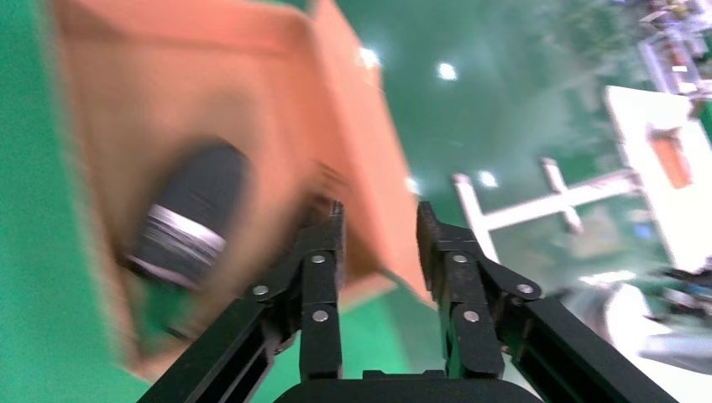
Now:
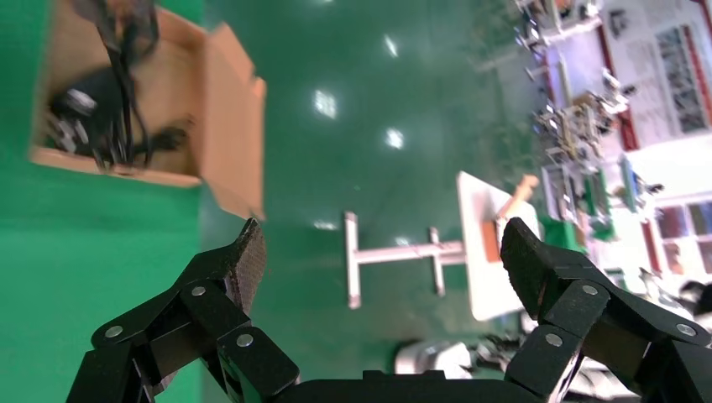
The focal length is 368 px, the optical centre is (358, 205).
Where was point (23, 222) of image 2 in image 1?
out of view
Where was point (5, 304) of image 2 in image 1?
out of view
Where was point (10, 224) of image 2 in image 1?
out of view
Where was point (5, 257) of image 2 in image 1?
out of view
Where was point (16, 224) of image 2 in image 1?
out of view
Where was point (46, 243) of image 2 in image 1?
out of view
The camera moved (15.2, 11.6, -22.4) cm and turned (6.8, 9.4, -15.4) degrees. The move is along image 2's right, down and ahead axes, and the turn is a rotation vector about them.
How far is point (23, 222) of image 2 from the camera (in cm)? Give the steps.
In image 1: out of view, so can't triangulate
Estimated depth ≈ 41.9 cm
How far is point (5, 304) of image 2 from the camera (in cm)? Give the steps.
In image 1: out of view, so can't triangulate
Estimated depth ≈ 39.8 cm
